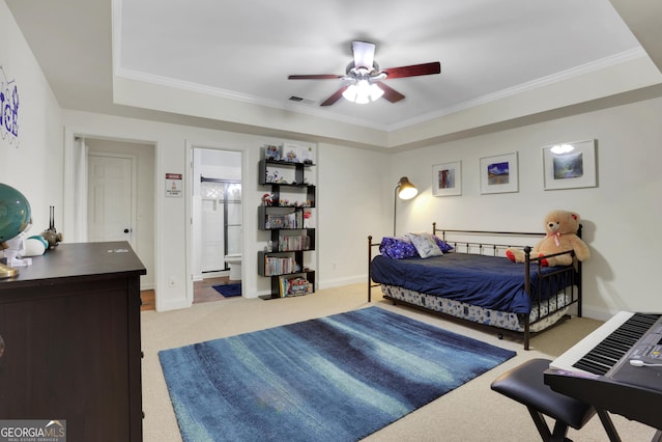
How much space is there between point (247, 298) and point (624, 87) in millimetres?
4599

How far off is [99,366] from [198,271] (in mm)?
5153

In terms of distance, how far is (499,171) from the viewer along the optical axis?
4.16 m

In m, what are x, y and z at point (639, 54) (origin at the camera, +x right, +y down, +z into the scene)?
(2.66, -1.43, 2.78)

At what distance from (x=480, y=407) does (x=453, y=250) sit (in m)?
2.93

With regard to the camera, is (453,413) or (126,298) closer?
(126,298)

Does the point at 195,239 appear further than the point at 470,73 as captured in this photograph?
Yes

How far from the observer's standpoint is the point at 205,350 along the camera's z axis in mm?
2703

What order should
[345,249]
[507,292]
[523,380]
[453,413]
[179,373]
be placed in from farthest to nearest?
[345,249]
[507,292]
[179,373]
[453,413]
[523,380]

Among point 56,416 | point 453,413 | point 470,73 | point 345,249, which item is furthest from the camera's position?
point 345,249

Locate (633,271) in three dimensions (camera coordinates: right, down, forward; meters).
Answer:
(3.00, 0.50, 3.20)

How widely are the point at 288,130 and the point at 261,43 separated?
1.56 m

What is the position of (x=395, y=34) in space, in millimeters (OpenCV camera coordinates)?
(512, -1481, 2571)

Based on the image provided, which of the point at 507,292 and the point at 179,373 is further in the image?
the point at 507,292

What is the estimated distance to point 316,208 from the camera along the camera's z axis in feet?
16.0

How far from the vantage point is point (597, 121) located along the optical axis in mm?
3386

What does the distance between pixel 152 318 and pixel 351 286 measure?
108 inches

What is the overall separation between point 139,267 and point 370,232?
4689mm

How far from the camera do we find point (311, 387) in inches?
84.1

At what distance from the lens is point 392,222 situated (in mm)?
5717

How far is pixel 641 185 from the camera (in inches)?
124

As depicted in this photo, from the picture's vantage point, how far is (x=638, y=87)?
2.82 meters

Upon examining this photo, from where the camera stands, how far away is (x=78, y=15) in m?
1.77
